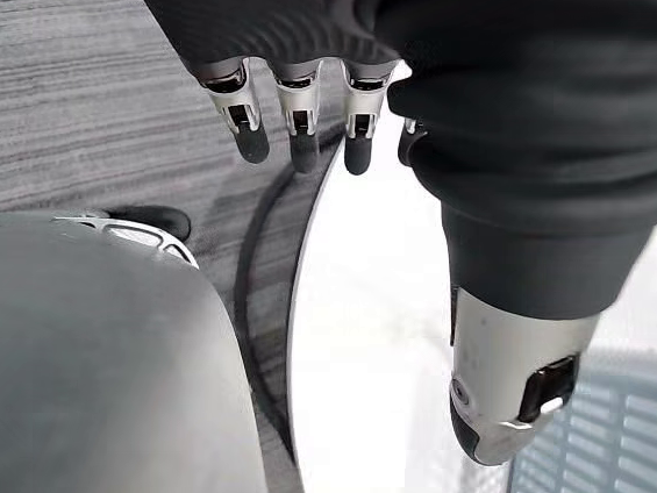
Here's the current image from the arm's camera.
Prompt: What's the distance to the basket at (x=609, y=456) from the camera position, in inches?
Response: 9.3 in or so.

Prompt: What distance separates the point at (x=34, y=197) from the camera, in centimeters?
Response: About 50.8 cm.

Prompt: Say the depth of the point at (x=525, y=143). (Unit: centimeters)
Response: I'd say 4.8 cm.

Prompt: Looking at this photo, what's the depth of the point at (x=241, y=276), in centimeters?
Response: Roughly 58.5 cm.

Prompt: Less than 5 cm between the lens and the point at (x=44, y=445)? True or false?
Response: false

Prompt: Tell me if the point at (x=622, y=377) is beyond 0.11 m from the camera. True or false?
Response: true

